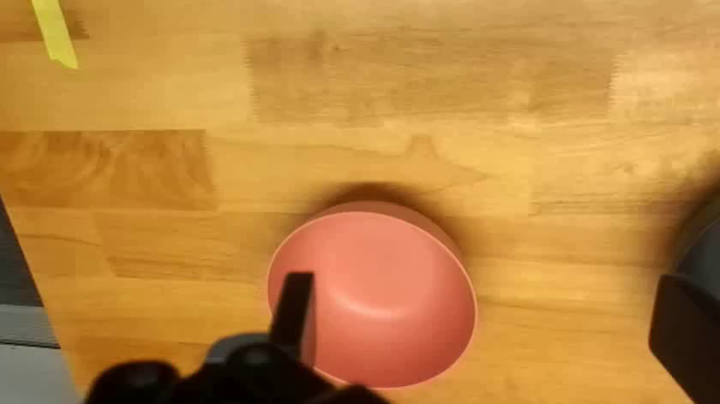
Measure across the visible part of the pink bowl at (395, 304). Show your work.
Actual size ≈ 16.7 cm
Edge pixels: (319, 214), (432, 377)
Size in the image = √((432 - 319)² + (377 - 214)²) = 198 px
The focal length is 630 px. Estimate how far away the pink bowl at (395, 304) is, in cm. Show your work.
Distance = focal length × actual size / size in the image = 630 × 16.7 / 198 = 53.1 cm
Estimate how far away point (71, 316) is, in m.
0.670
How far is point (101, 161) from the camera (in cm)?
56.2
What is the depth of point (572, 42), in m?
0.432
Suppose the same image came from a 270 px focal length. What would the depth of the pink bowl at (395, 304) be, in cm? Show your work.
Distance = focal length × actual size / size in the image = 270 × 16.7 / 198 = 22.8 cm
